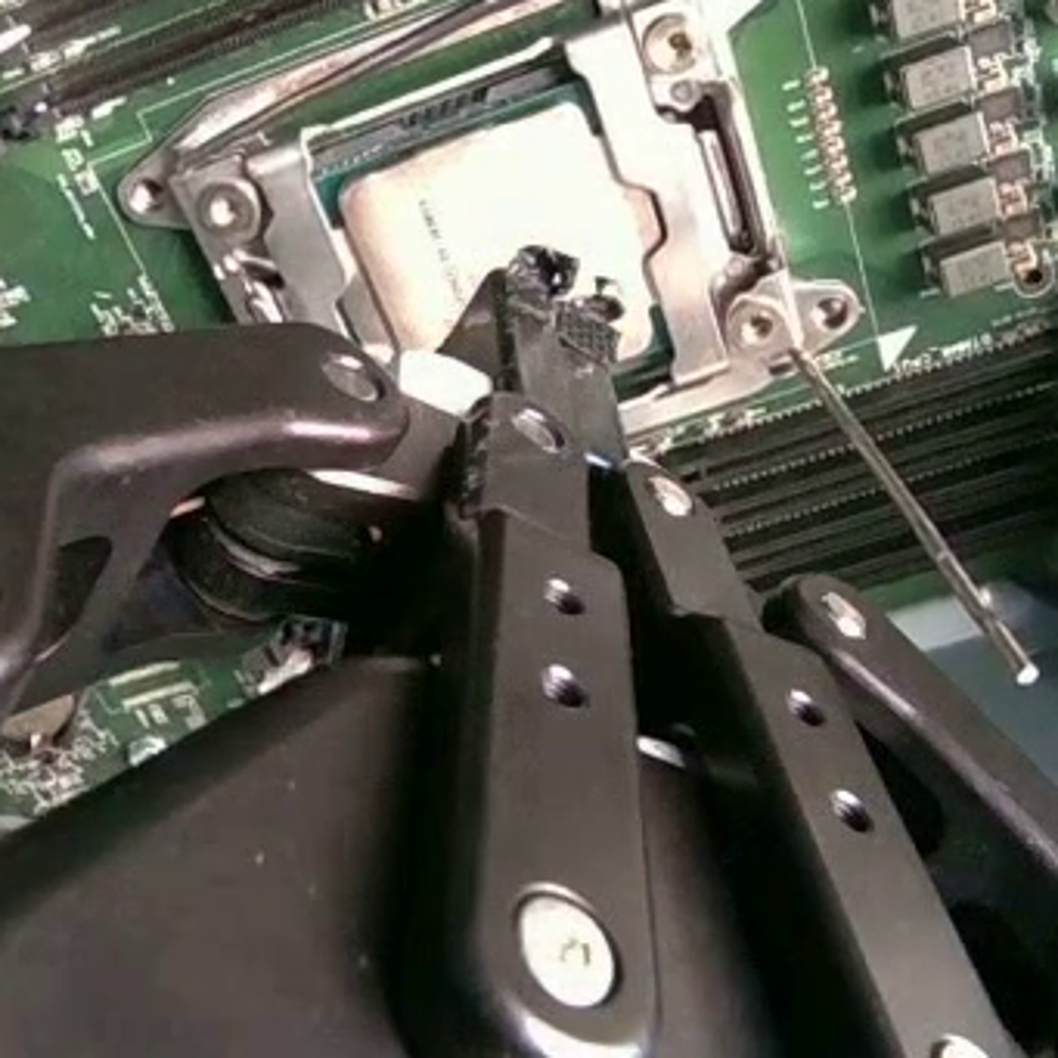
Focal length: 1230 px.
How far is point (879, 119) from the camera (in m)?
0.18
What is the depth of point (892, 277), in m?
0.20
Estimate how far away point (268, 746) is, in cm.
7.7
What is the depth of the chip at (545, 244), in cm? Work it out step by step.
True size: about 4.3 cm
Edge pixels: (377, 300), (648, 210)
Size in pixels = sqrt((648 - 377)^2 + (300 - 210)^2) = 286 px
Depth = focal length * true size / size in pixels = 1230 * 4.3 / 286 = 18.5 cm
